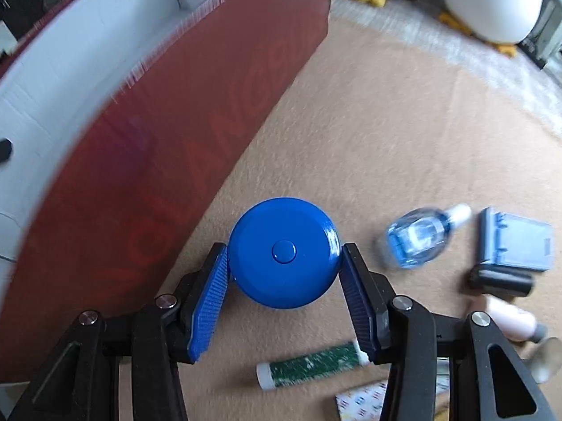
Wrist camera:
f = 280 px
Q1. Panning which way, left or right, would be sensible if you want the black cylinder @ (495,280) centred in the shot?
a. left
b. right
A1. b. right

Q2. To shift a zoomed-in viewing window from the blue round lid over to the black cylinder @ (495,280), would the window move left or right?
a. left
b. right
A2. b. right

